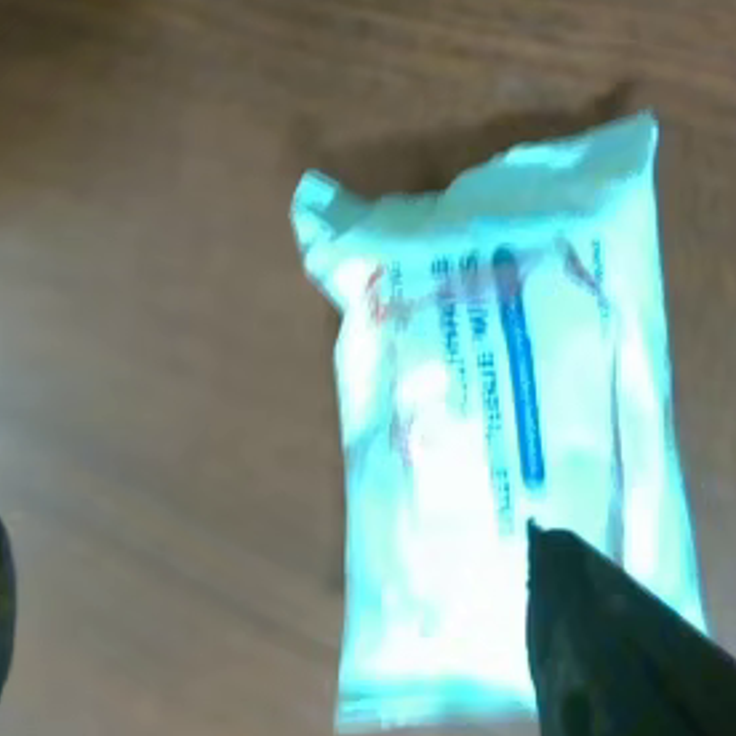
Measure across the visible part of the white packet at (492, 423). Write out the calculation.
Actual size ≈ 6.7 cm
Endpoints: (345, 438), (671, 407)
Size in pixels = √((671 − 345)² + (438 − 407)²) = 327 px
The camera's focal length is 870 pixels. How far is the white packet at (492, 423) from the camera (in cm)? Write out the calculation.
Distance = focal length × actual size / size in pixels = 870 × 6.7 / 327 = 17.8 cm
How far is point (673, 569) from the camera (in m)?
0.177
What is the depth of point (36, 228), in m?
0.256
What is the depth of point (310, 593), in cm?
22.4
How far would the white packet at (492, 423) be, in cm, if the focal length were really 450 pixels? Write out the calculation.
Distance = focal length × actual size / size in pixels = 450 × 6.7 / 327 = 9.2 cm
